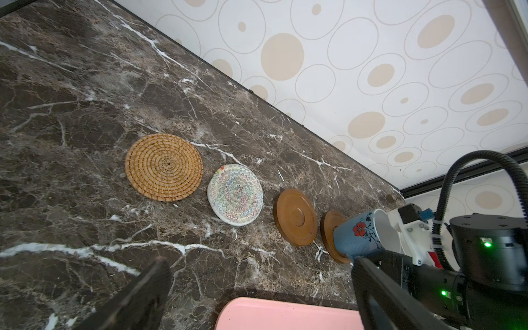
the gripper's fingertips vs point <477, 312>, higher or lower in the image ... higher
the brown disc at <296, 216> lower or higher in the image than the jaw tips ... higher
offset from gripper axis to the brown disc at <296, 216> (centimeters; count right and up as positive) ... (+7.4, -17.0)
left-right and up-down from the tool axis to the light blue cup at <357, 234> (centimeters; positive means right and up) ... (+18.6, -18.1)
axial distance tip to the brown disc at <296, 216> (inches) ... 9.2
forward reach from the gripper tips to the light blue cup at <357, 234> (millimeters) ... 198
